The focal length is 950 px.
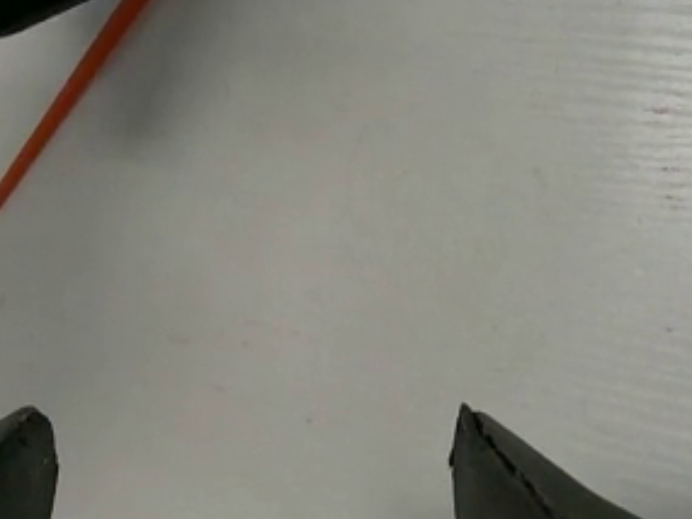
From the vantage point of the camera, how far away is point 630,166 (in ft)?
0.779

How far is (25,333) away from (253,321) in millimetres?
120

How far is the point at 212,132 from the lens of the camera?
320 mm

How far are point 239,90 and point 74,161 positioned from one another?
0.085 m

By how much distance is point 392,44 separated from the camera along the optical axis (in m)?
0.280

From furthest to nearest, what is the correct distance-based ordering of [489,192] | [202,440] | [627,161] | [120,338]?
[120,338]
[202,440]
[489,192]
[627,161]

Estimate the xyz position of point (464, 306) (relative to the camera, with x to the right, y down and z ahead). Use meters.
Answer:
(0.032, 0.013, 0.260)

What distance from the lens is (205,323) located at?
1.036 feet

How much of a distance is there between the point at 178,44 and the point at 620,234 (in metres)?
0.171

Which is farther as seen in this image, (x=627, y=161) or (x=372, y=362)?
(x=372, y=362)

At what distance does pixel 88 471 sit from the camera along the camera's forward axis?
1.135 feet

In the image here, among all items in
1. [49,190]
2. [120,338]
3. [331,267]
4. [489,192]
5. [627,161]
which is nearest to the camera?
[627,161]

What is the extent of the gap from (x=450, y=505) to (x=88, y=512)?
6.06 inches

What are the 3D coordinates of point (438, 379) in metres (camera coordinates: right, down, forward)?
(0.025, 0.033, 0.264)

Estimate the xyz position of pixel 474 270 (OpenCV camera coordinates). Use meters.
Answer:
(0.034, 0.003, 0.260)

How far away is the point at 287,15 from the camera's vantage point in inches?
11.96

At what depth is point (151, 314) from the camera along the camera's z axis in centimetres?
33.1

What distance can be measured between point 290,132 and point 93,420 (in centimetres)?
13.3

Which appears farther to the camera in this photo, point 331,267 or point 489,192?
point 331,267

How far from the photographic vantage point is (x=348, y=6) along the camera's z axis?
29.0 centimetres

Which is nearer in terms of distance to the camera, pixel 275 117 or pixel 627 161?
pixel 627 161

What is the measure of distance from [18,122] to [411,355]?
0.679ft

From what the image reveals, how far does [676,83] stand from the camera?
0.763ft
